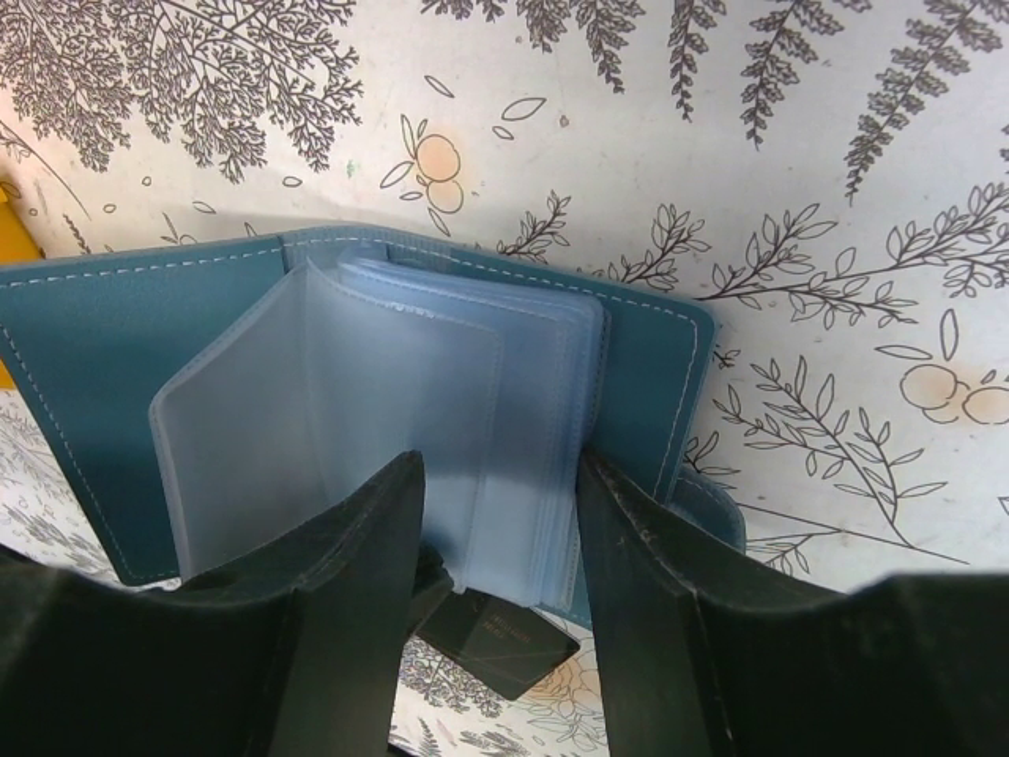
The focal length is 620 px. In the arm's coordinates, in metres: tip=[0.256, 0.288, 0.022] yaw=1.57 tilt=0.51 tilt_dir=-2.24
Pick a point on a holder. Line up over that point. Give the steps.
Holder: pixel (426, 379)
Going straight down, the gripper lands at: (499, 467)
Gap right in the picture ≈ -0.015 m
Gap up in the picture ≈ 0.023 m
Picture right, in the arm's axes = (cos(yaw), sin(yaw)) = (cos(1.57), sin(1.57)) = (0.001, 1.000)
Picture up, in the arm's axes = (-sin(yaw), cos(yaw)) = (-1.000, 0.001)
Move = gap right × picture right + gap up × picture up = -0.015 × (0.001, 1.000) + 0.023 × (-1.000, 0.001) = (-0.023, -0.015) m
Target = tip + move = (0.256, 0.288) + (-0.023, -0.015) = (0.233, 0.273) m
Distance to move = √((-0.023)² + (-0.015)²) = 0.027 m
Lined up before the move (within 0.02 m)? 0.027 ≥ 0.02, so no
